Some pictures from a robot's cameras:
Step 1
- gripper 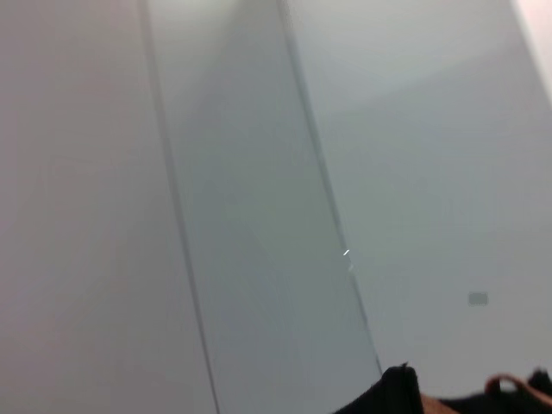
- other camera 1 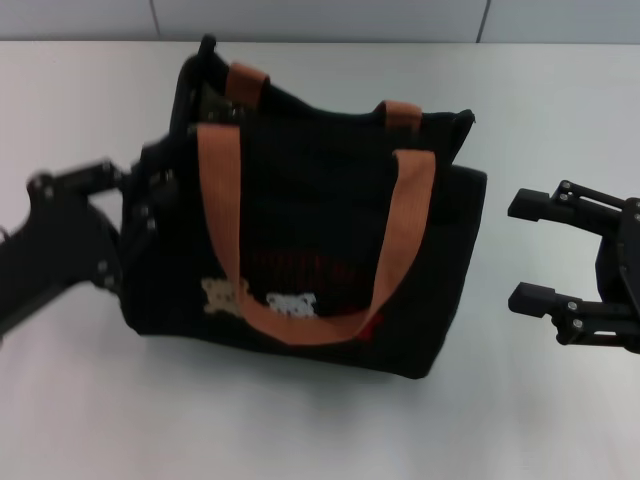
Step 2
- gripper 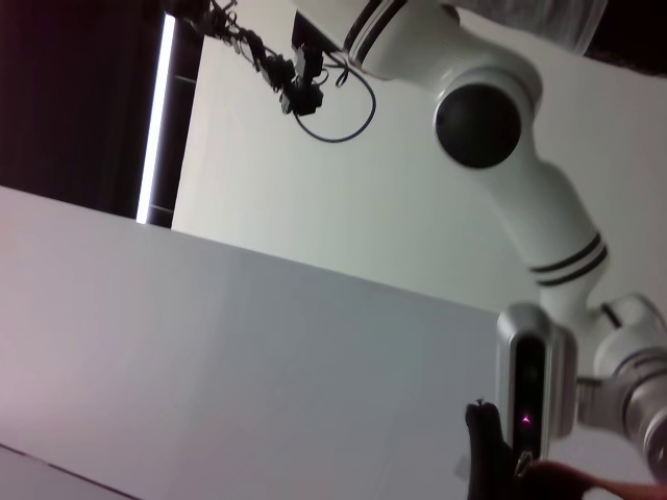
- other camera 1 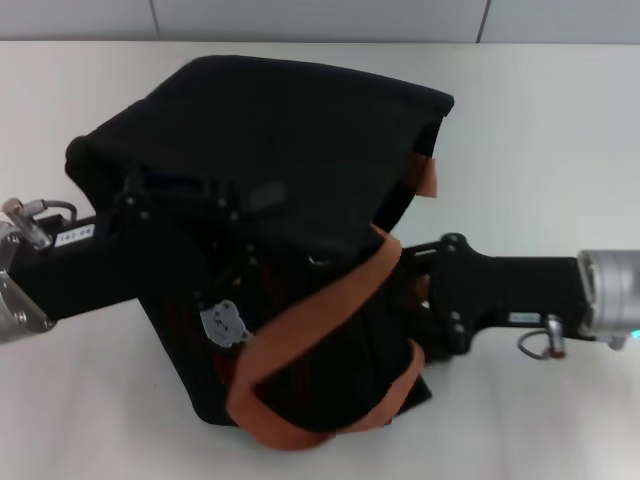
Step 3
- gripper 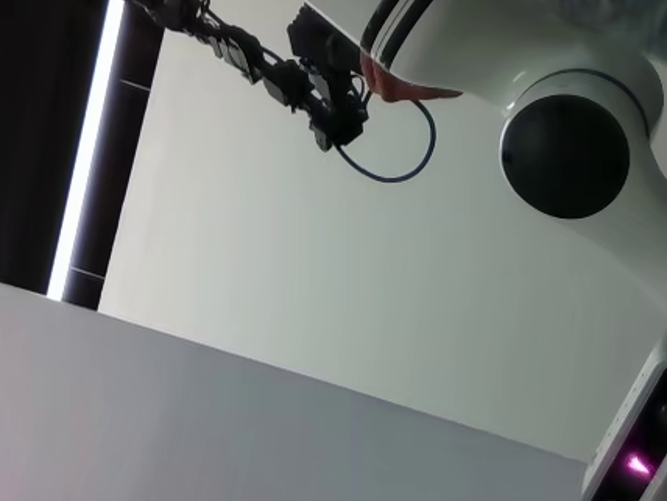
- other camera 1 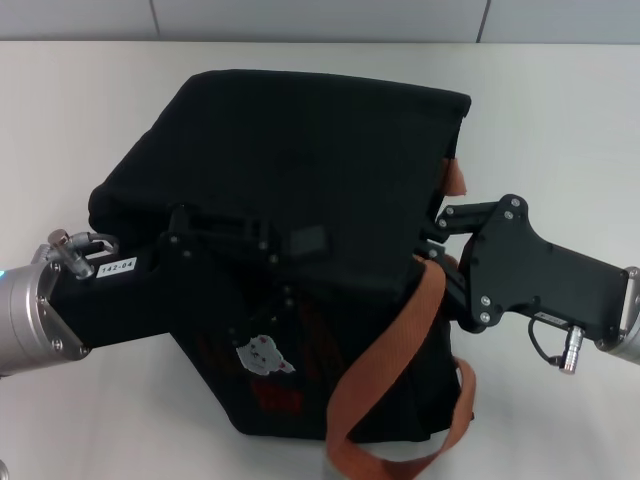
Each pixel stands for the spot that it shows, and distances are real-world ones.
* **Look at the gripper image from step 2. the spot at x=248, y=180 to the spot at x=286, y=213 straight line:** 6 inches
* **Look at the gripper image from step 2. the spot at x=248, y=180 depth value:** 71 inches
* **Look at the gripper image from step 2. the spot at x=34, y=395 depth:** 38 inches
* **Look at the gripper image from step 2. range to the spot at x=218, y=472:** 34 inches
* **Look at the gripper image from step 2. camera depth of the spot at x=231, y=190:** 72 inches
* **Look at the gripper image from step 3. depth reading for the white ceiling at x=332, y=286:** 67 inches
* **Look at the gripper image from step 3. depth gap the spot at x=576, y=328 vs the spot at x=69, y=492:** 26 inches
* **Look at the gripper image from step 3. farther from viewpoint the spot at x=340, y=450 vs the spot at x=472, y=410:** the spot at x=472, y=410
